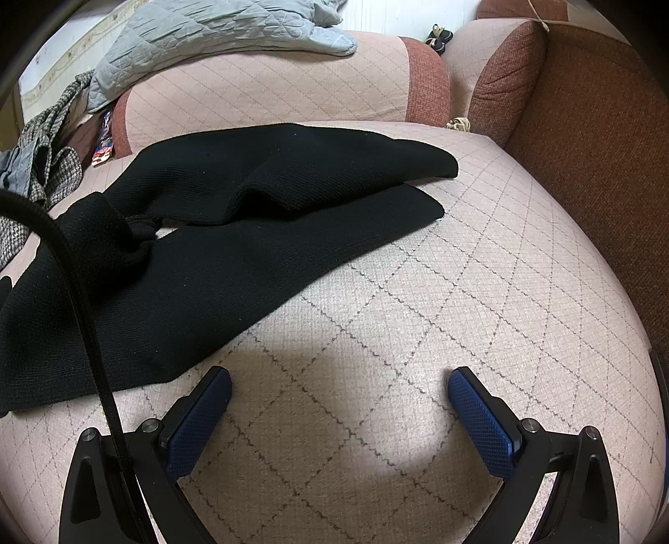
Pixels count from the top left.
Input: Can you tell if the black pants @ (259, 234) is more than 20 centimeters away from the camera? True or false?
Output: false
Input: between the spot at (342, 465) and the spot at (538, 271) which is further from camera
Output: It's the spot at (538, 271).
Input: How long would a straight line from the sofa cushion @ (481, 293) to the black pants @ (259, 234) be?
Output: roughly 13.0 centimeters
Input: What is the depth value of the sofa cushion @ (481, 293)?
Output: Roughly 13.2 centimeters from the viewpoint.
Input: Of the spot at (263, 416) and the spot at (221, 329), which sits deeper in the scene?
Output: I'd go with the spot at (221, 329).
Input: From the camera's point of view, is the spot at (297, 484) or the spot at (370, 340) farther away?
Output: The spot at (370, 340) is the more distant one.
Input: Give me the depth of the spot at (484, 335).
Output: Around 11.4 centimeters.
